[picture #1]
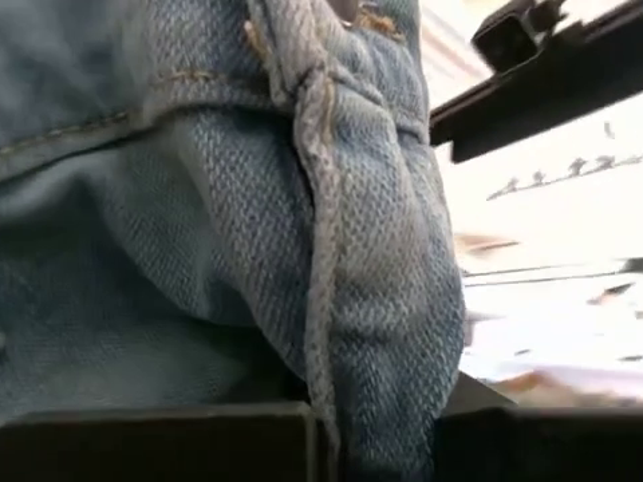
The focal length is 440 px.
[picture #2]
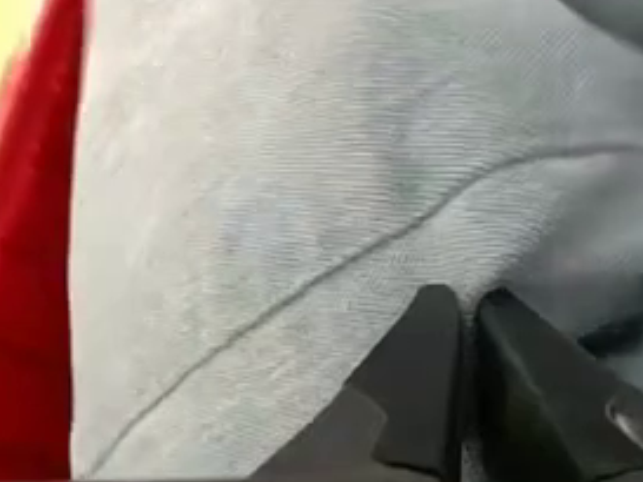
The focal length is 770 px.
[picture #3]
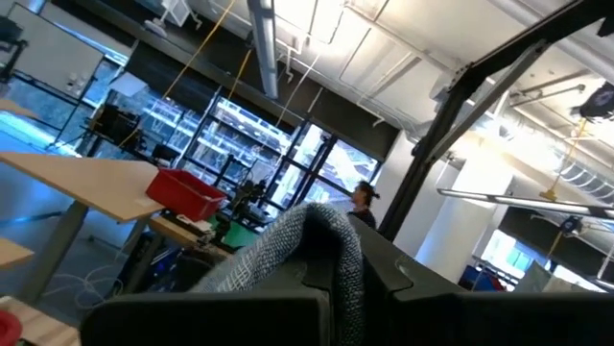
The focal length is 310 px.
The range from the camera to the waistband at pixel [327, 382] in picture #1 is 6 centimeters.
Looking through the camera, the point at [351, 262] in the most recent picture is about 8 centimeters away.
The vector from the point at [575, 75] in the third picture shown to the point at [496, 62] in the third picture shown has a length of 239 centimeters.
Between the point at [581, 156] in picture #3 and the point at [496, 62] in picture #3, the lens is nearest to the point at [496, 62] in picture #3.
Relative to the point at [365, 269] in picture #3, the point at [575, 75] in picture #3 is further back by 221 centimeters.
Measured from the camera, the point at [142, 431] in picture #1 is 3 centimeters away.
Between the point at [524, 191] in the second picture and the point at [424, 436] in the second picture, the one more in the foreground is the point at [424, 436] in the second picture.
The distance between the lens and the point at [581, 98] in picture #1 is 32 centimeters.
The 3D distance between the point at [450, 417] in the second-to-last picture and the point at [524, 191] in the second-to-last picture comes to 5 centimeters.
